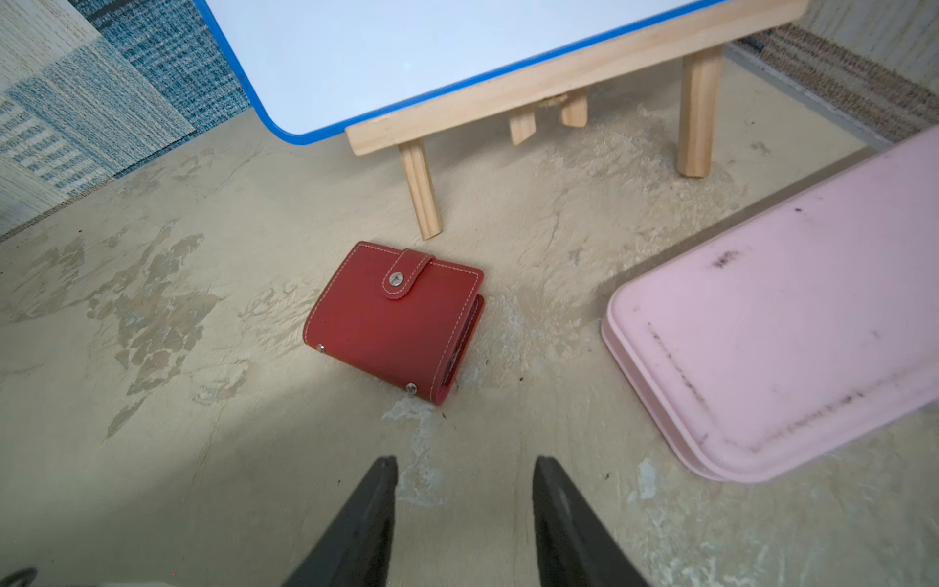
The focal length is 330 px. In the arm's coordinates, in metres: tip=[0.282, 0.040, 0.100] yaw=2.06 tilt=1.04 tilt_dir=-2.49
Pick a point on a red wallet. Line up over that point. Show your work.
Red wallet: pixel (396, 310)
Where the gripper would land: (510, 492)
Error right in the image: about -0.064 m
Error up in the image: about 0.093 m
Image right, in the arm's axes = (cos(yaw), sin(yaw)) = (cos(2.06), sin(2.06)) = (-0.470, 0.883)
Image up, in the arm's axes = (-sin(yaw), cos(yaw)) = (-0.883, -0.470)
Move = error right * image right + error up * image up = -0.064 * (-0.470, 0.883) + 0.093 * (-0.883, -0.470) = (-0.052, -0.100) m
Target = tip + move = (0.282, 0.040) + (-0.052, -0.100) = (0.230, -0.060) m
Length of the move = sqrt((-0.052)^2 + (-0.100)^2) = 0.113 m
Lined up to begin with (within 0.02 m)? 0.113 >= 0.02, so no
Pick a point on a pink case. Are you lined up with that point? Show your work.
Pink case: pixel (774, 339)
Where the gripper would land: (510, 492)
Error right in the image: about 0.121 m
Error up in the image: about 0.052 m
Image right, in the arm's axes = (cos(yaw), sin(yaw)) = (cos(2.06), sin(2.06)) = (-0.470, 0.883)
Image up, in the arm's axes = (-sin(yaw), cos(yaw)) = (-0.883, -0.470)
Move = error right * image right + error up * image up = 0.121 * (-0.470, 0.883) + 0.052 * (-0.883, -0.470) = (-0.103, 0.082) m
Target = tip + move = (0.282, 0.040) + (-0.103, 0.082) = (0.179, 0.122) m
Length of the move = sqrt((-0.103)^2 + 0.082^2) = 0.132 m
Lined up (within 0.02 m)? 0.132 >= 0.02, so no
